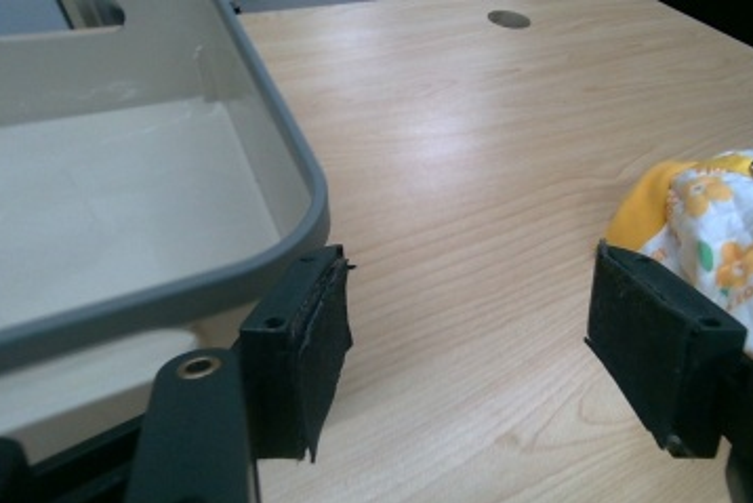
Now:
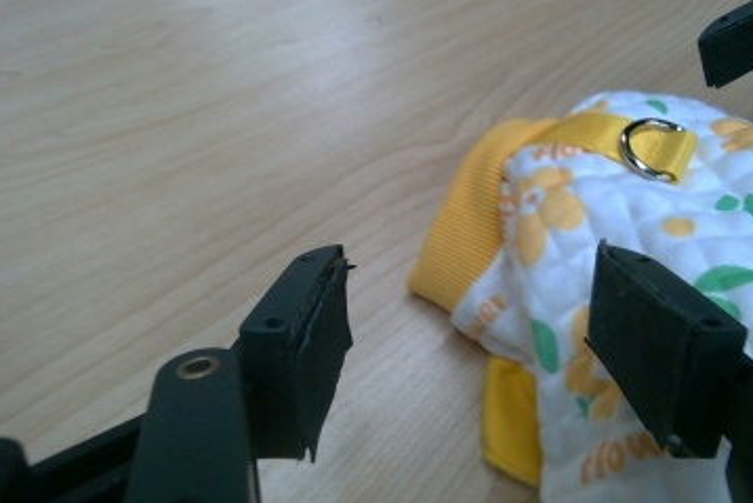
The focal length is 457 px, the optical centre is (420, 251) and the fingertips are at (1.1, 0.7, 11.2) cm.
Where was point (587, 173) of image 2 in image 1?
[731, 179]
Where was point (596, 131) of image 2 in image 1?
[733, 163]
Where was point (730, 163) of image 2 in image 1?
out of view
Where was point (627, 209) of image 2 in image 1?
out of view
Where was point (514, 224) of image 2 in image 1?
[680, 205]
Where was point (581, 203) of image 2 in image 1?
[729, 189]
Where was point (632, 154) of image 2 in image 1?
out of view
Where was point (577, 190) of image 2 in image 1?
[726, 185]
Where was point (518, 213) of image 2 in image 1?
[686, 197]
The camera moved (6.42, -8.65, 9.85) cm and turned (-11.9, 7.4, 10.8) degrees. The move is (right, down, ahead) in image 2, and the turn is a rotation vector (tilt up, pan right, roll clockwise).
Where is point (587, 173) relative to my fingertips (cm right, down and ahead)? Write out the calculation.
Match in image 1: (731, 179)
Lens distortion: small
Corrected for the turn = (731, 179) rotated by (11.9, -7.4, -10.8) degrees = (641, 34)
Shift in y = 34 - 173 = -139 px
Pixels from centre = 34 - 251 = -217 px
Depth = (focal length * move down - pixels from centre * move ahead) / shift = (457 * (-8.65) - (-217) * 9.85) / (-139) = (-3953.05 - (-2137.45)) / (-139) = -1815.6 / (-139) = 13.1 cm
Right of the camera = (x - centre x) * depth / focal length = (587 - 420) * 13.1 / 457 = 4.8 cm
Down from the camera = (y - centre y) * depth / focal length = (173 - 251) * 13.1 / 457 = -2.2 cm
Offset = (right, down, depth) - fingertips = (4.8, -2.2, 13.1) - (1.1, 0.7, 11.2) = (3.7, -2.9, 1.9) cm
Between the fingers? no
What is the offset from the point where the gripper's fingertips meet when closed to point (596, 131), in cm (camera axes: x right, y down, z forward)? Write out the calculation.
Match in image 1: (733, 163)
Lens distortion: small
Corrected for the turn = (733, 163) rotated by (11.9, -7.4, -10.8) degrees = (642, 17)
Shift in y = 17 - 131 = -114 px
Pixels from centre = 17 - 251 = -234 px
Depth = (focal length * move down - pixels from centre * move ahead) / shift = (457 * (-8.65) - (-234) * 9.85) / (-114) = (-3953.05 - (-2304.9)) / (-114) = -1648.15 / (-114) = 14.5 cm
Right of the camera = (x - centre x) * depth / focal length = (596 - 420) * 14.5 / 457 = 5.6 cm
Down from the camera = (y - centre y) * depth / focal length = (131 - 251) * 14.5 / 457 = -3.8 cm
Offset = (right, down, depth) - fingertips = (5.6, -3.8, 14.5) - (1.1, 0.7, 11.2) = (4.5, -4.5, 3.3) cm
Between the fingers? no
